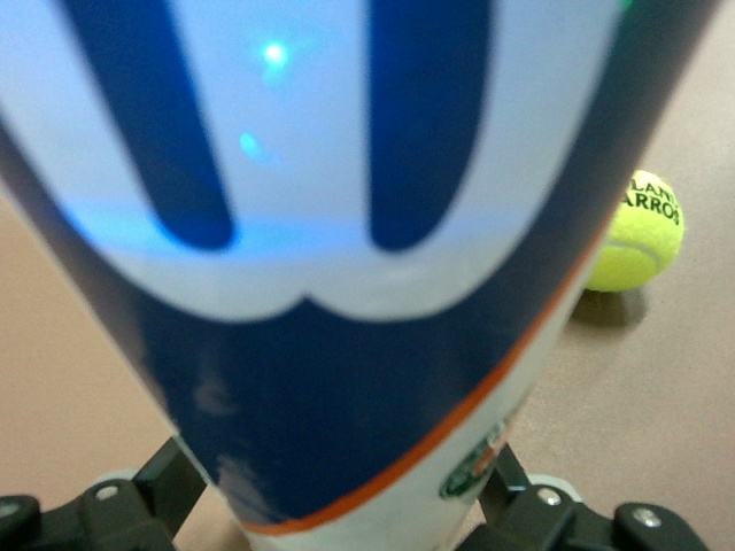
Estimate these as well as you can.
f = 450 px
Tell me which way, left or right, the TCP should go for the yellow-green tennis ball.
right
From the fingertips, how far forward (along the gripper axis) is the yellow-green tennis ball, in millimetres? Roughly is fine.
about 54 mm
